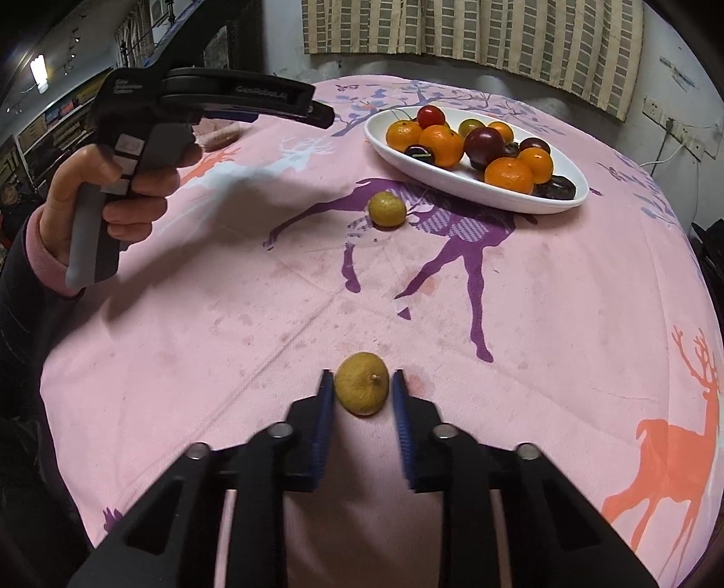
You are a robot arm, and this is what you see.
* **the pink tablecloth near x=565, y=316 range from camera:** 14.4 centimeters.
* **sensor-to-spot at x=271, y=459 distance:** 6.5 centimeters.
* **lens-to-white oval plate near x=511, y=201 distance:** 17.5 centimeters.
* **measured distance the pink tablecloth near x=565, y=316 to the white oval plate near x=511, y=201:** 9.2 centimeters.
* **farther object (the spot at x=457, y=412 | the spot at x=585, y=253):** The spot at x=585, y=253.
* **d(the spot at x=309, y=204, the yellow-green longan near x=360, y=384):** 16.7 centimeters.
